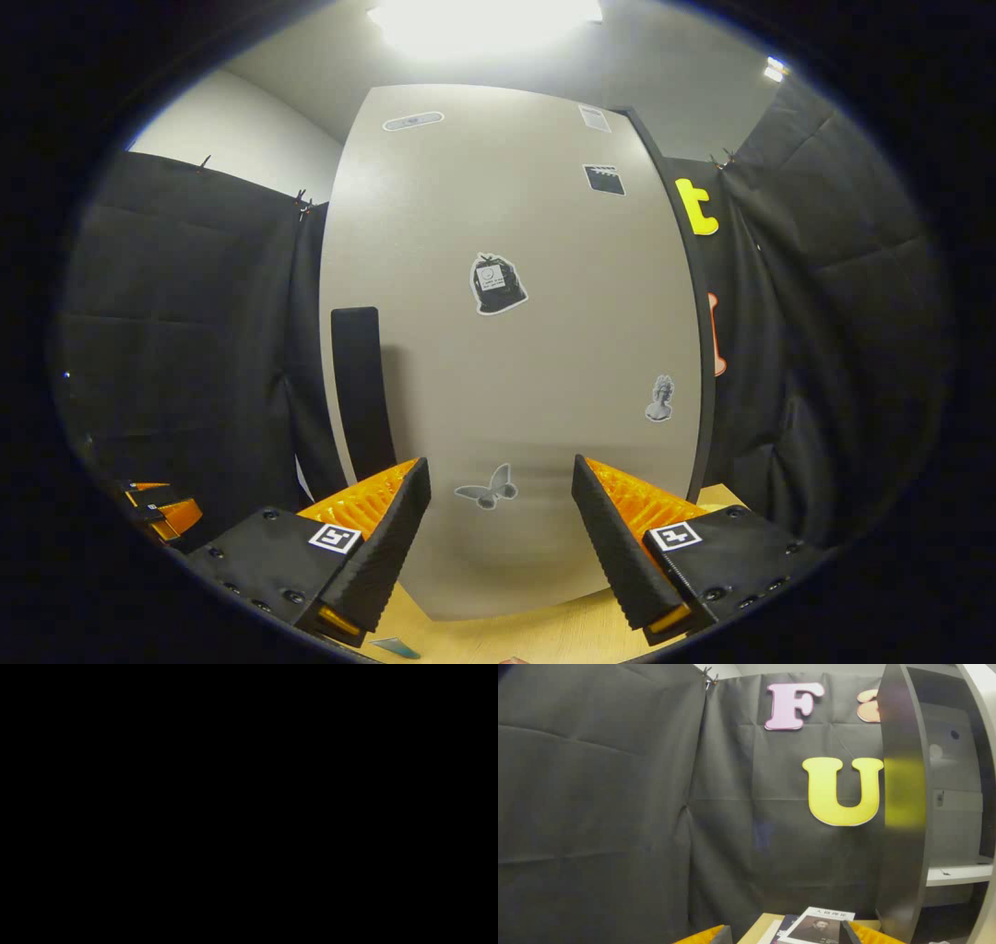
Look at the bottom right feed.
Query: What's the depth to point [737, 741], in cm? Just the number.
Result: 112.5
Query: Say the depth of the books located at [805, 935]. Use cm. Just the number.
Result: 52.6
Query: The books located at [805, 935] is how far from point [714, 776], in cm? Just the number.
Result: 86.1
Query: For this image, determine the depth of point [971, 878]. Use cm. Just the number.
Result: 28.0
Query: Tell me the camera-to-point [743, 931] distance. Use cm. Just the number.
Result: 98.4
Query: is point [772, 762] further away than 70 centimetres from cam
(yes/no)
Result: yes
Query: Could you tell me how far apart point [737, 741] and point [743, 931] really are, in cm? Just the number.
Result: 110.8
